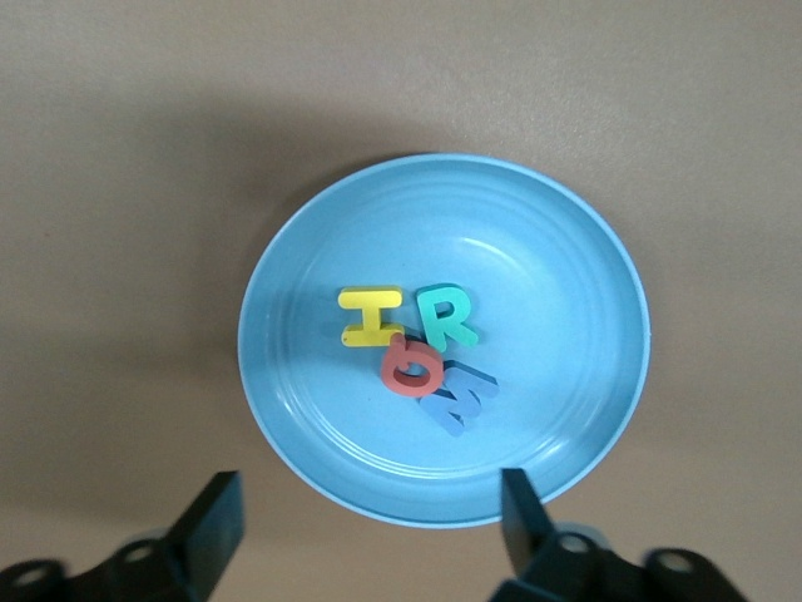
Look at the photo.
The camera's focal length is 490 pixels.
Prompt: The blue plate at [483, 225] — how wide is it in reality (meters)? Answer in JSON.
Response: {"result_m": 0.193}

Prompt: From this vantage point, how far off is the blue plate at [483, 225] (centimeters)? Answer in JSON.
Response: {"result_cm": 23.2}

